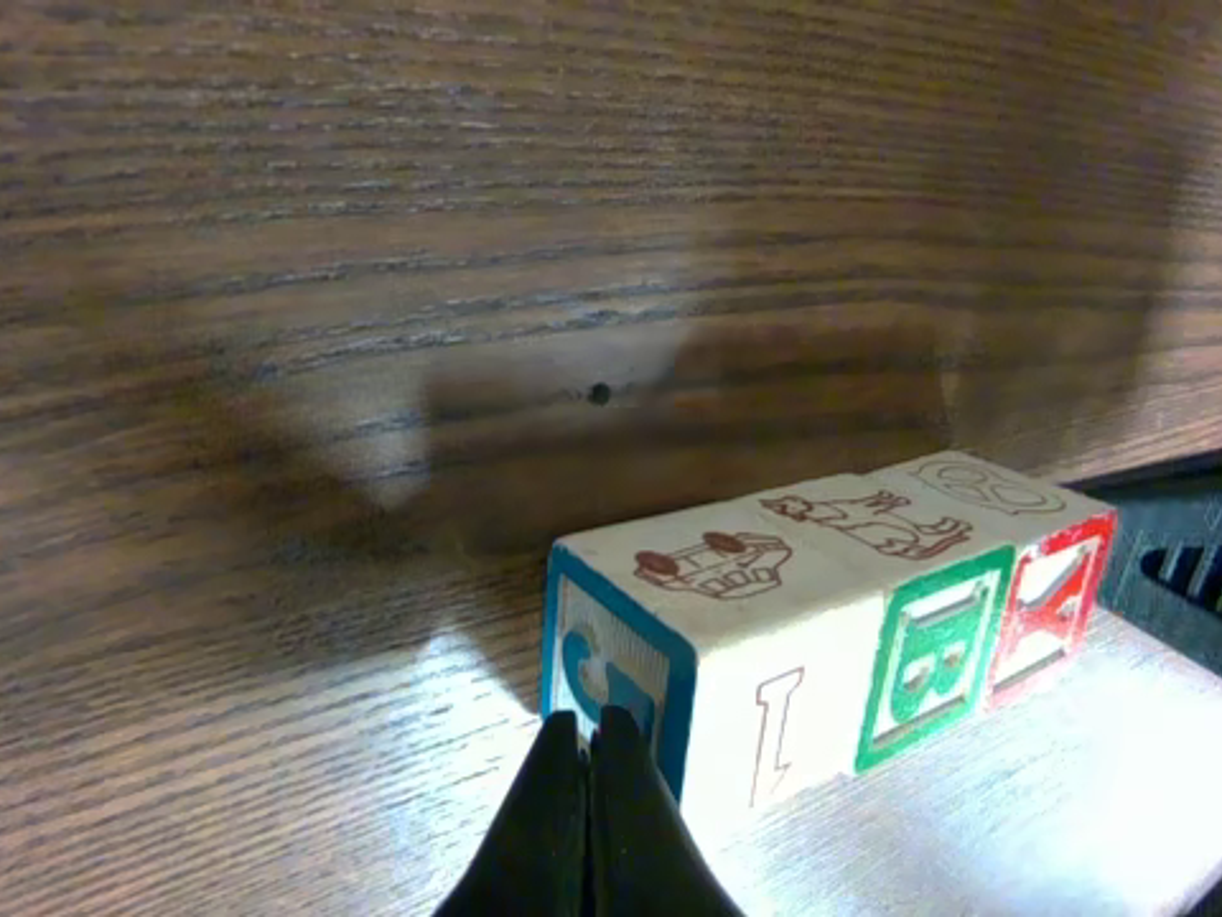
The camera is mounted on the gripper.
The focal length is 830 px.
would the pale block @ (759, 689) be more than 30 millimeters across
Yes
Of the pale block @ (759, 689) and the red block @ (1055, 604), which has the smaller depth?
The pale block
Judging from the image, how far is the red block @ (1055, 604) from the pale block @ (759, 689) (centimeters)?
Approx. 6.6 centimeters
